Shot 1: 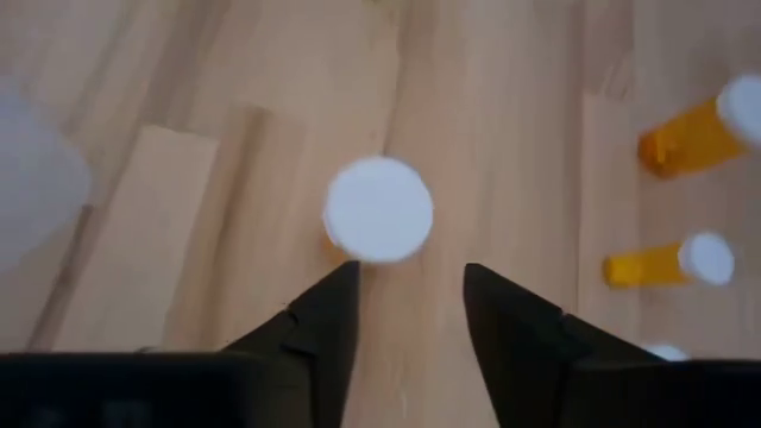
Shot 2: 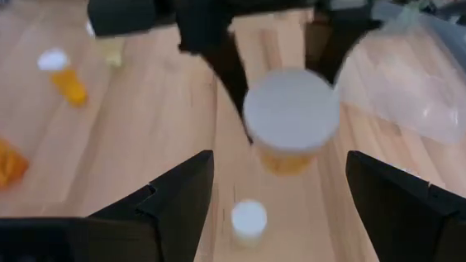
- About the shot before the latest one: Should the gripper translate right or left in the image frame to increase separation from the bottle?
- left
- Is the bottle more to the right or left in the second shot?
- left
